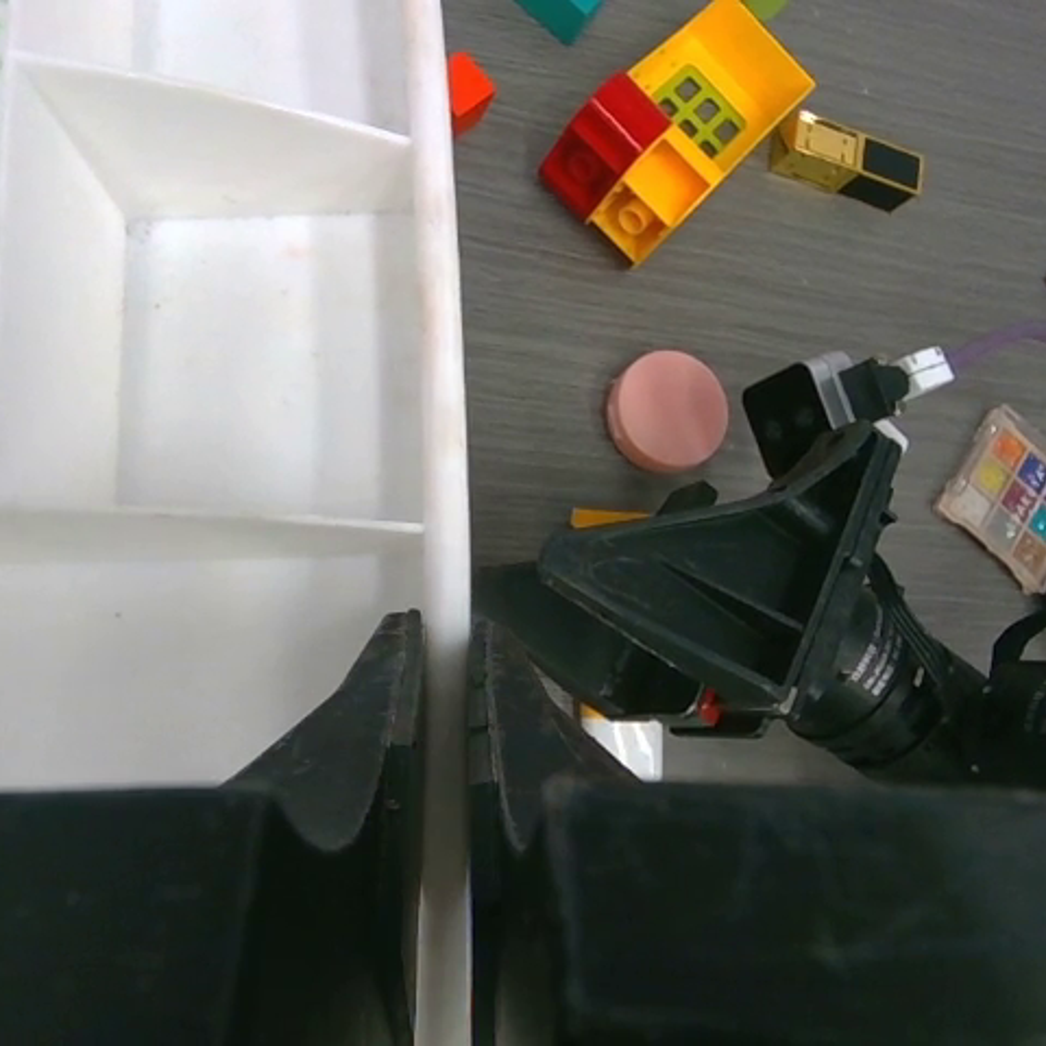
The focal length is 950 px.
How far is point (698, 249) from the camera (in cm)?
46.3
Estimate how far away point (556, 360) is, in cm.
43.4
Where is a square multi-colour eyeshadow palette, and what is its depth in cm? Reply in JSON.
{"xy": [1018, 495], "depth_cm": 48.3}
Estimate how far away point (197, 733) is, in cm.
17.3
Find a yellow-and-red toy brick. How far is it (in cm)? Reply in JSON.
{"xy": [665, 129], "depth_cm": 39.3}
